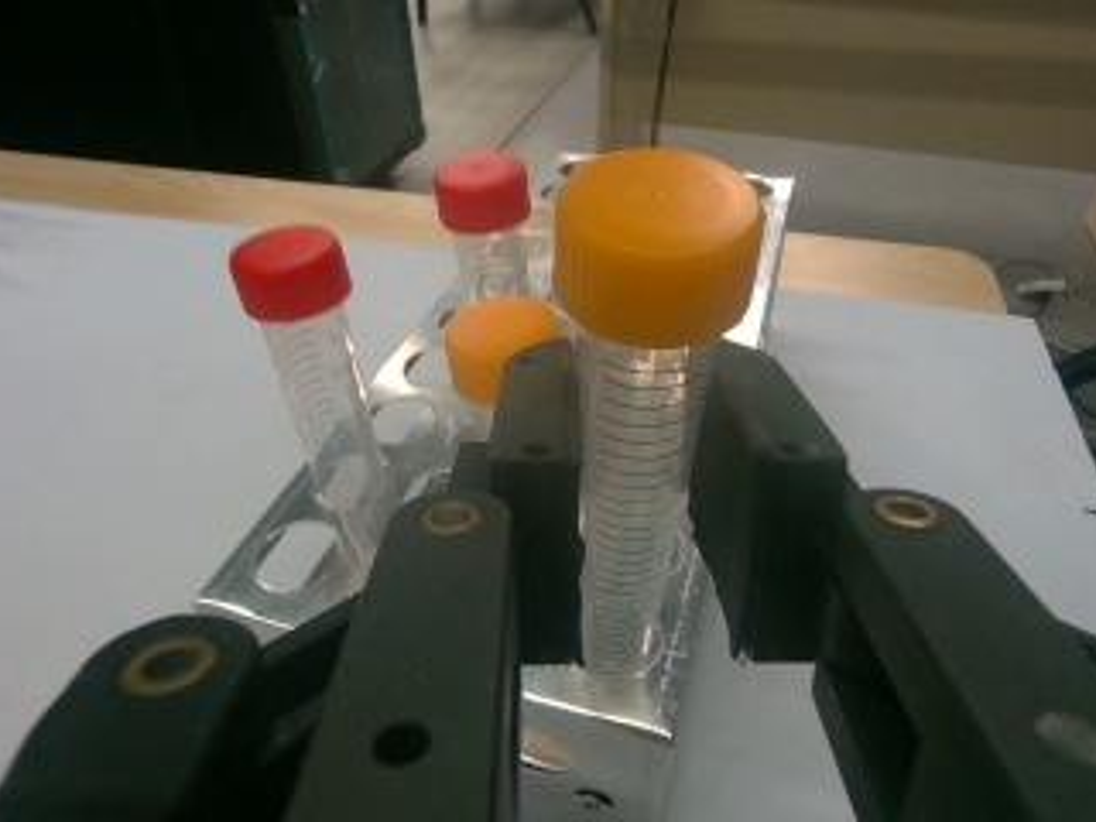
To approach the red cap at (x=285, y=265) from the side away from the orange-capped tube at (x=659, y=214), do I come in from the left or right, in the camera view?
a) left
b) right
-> a) left
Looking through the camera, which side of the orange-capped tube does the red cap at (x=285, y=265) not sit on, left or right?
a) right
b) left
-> a) right
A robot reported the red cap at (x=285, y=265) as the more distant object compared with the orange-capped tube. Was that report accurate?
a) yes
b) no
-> a) yes
